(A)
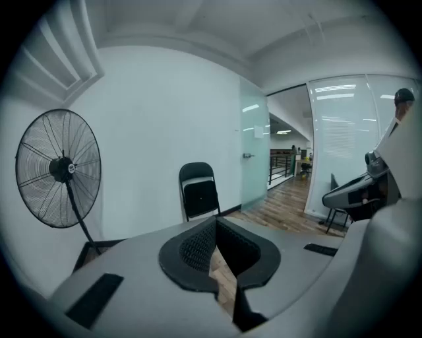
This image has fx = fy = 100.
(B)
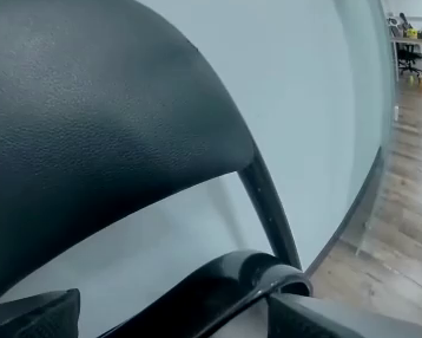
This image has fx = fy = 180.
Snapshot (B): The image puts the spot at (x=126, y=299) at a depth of 16 cm.
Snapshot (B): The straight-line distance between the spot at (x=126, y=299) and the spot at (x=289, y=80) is 39 cm.
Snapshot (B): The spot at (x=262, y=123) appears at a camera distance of 25 cm.
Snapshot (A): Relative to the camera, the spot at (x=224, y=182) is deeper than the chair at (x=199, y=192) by 33 cm.
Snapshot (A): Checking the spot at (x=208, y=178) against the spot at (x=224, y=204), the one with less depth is the spot at (x=208, y=178).
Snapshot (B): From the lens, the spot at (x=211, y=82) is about 11 cm away.
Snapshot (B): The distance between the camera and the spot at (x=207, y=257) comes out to 24 cm.
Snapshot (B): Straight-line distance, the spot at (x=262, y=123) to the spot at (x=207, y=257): 20 cm.
